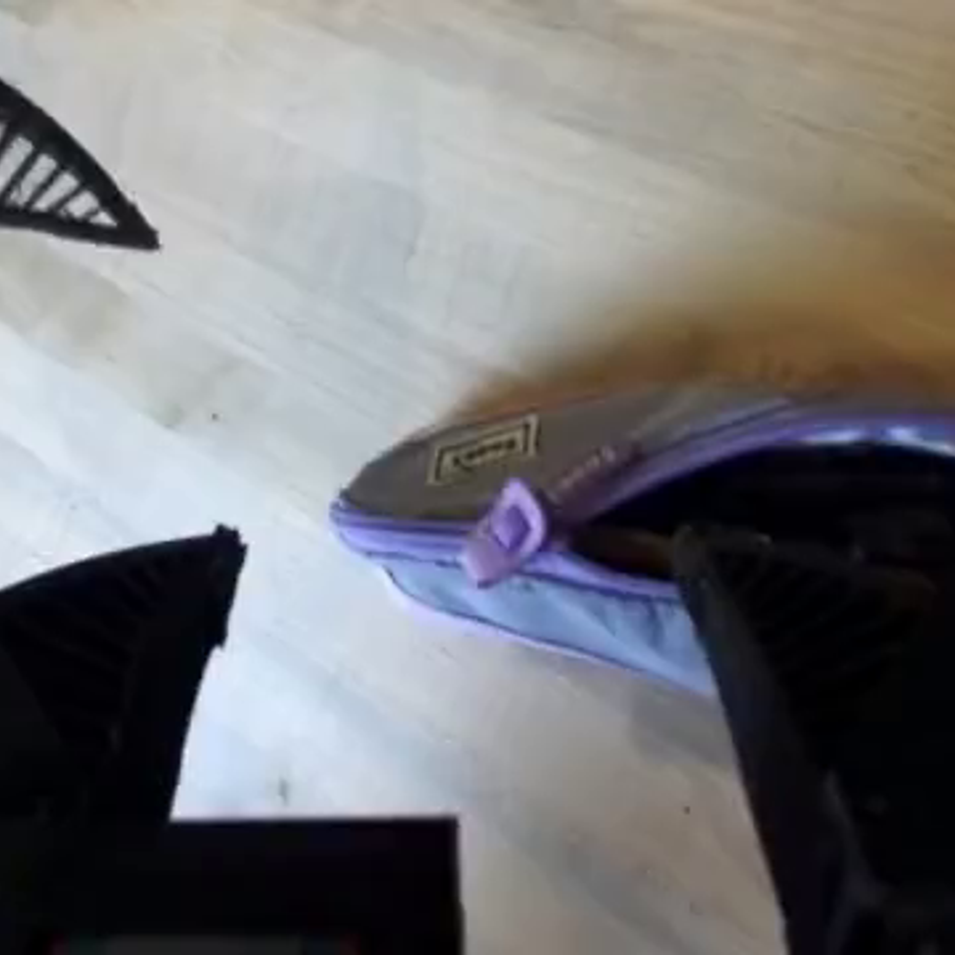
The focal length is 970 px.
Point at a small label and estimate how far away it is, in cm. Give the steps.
Location: (497, 446)
Edges: (432, 466), (536, 434)
Size in the image = sqrt((536 - 432)**2 + (466 - 434)**2) = 109 px
Physical size ~ 3.7 cm
Depth = focal length * physical size / size in the image = 970 * 3.7 / 109 = 32.9 cm
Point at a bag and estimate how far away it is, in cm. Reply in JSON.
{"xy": [515, 515], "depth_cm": 25.5}
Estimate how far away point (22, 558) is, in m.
0.482
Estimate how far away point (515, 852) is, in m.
0.375
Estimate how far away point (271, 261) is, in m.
0.417
